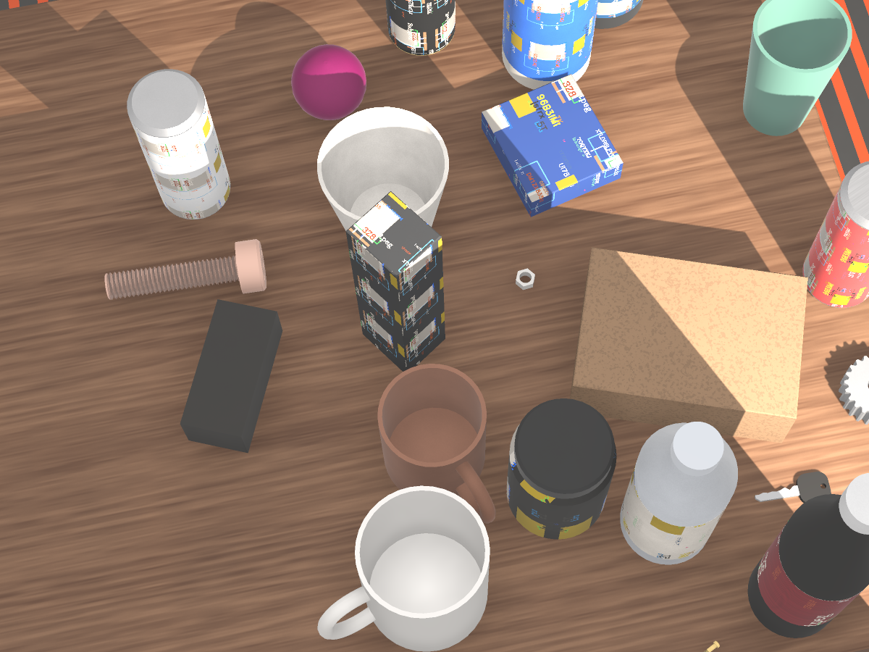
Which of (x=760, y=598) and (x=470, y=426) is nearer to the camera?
(x=760, y=598)

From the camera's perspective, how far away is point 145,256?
1171 millimetres

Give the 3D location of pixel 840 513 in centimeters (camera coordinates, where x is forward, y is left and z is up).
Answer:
(86.9, -22.4, -10.4)

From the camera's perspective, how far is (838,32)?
1123 millimetres

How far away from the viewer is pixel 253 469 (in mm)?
1107

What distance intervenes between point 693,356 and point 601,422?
0.110 metres

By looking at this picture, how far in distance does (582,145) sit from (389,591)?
14.10 inches

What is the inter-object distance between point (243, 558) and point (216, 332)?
0.159 meters

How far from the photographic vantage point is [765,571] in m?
1.005

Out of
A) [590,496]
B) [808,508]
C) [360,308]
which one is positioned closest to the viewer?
[808,508]

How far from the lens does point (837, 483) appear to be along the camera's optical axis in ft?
3.591

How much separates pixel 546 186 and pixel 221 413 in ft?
0.950

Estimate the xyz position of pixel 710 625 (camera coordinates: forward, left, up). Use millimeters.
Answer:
(1059, -185, -201)

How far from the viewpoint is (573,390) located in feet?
3.531

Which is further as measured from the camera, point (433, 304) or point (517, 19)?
point (517, 19)

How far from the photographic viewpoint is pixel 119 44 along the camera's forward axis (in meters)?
1.241

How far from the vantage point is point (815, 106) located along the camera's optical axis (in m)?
1.208
